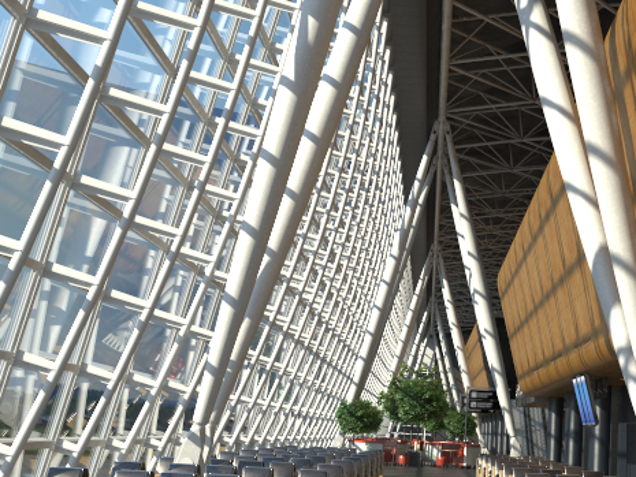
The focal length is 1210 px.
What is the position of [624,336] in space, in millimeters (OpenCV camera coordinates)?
(5148, 1646, 19921)

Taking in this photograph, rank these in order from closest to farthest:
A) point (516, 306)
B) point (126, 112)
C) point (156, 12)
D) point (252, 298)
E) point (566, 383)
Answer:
point (156, 12)
point (126, 112)
point (252, 298)
point (566, 383)
point (516, 306)

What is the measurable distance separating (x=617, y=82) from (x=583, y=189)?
110 inches

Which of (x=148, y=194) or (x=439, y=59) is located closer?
(x=148, y=194)

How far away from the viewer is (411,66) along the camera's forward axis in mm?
42247

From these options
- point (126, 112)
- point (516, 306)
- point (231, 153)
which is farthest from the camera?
point (516, 306)

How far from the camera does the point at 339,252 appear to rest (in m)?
36.3

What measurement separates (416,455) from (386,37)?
2007 centimetres

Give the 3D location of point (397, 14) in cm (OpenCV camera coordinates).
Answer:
(243, -675, 3722)

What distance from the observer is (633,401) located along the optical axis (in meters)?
19.6

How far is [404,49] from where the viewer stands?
4052cm

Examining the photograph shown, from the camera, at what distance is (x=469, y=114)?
57165 millimetres

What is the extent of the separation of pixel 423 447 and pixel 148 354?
35002 mm

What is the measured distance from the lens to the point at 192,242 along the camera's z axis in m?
22.0

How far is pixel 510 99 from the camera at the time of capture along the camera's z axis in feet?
186

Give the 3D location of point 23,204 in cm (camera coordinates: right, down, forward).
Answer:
(-326, -36, 1381)

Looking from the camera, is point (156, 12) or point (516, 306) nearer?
point (156, 12)

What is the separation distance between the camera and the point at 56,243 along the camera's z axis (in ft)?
49.8

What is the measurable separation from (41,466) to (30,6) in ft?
23.8

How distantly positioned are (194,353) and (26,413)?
9245mm

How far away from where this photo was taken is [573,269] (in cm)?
2668

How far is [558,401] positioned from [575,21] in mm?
29267
